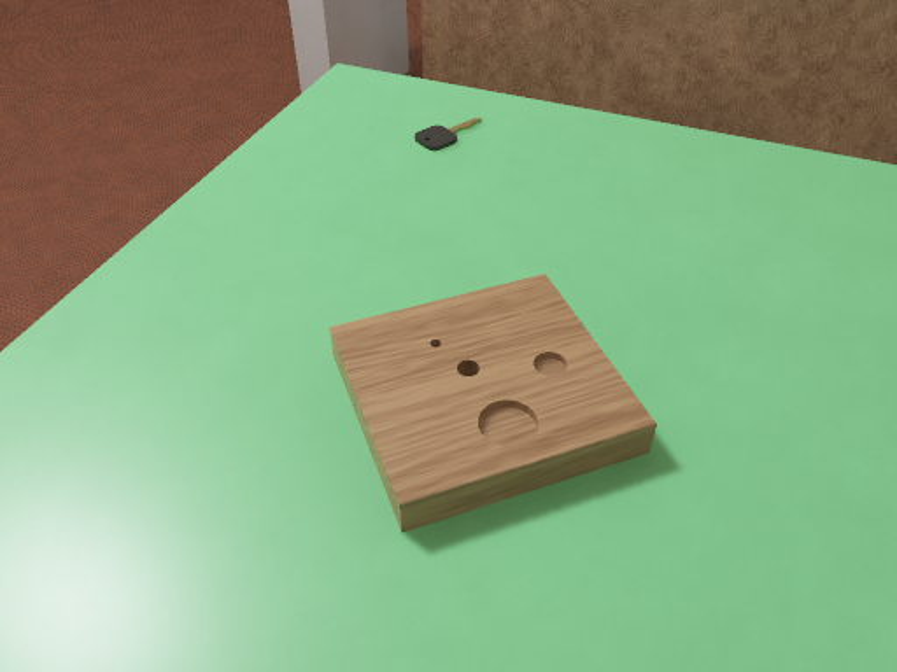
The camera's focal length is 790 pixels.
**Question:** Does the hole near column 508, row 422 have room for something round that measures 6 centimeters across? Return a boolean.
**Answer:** false

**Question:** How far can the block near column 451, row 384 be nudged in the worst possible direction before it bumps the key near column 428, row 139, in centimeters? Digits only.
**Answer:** 17

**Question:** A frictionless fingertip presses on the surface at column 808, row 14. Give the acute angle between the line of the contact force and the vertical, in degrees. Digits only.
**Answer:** 90

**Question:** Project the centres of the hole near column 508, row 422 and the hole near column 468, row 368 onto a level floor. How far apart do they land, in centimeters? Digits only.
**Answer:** 4

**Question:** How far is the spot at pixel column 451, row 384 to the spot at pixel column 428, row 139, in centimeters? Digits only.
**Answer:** 26

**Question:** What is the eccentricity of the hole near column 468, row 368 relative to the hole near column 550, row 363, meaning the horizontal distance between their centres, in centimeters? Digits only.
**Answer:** 4

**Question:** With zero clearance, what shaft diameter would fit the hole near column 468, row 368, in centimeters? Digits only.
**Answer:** 1

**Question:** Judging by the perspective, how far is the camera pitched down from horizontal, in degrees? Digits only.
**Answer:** 43

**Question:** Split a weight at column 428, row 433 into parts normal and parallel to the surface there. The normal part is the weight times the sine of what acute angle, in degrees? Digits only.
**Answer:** 90

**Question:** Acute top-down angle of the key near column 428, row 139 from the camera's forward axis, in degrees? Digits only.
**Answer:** 51

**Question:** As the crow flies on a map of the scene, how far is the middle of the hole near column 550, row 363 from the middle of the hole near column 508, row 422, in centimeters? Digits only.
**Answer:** 4

